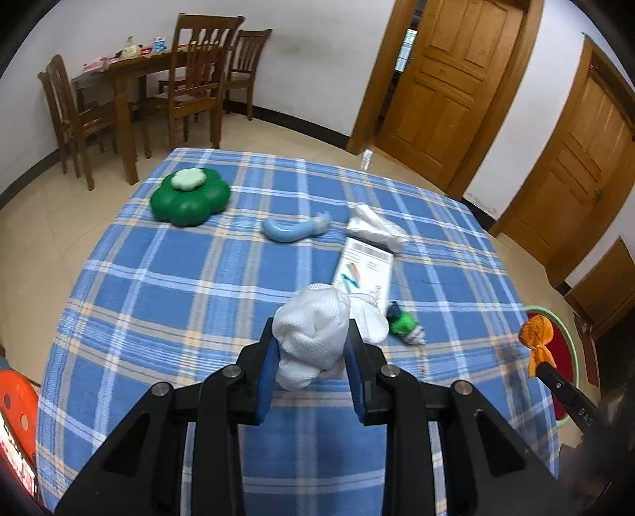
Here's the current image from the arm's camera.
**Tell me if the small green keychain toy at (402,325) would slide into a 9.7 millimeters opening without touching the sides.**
no

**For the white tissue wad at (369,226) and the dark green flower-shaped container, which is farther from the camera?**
the white tissue wad

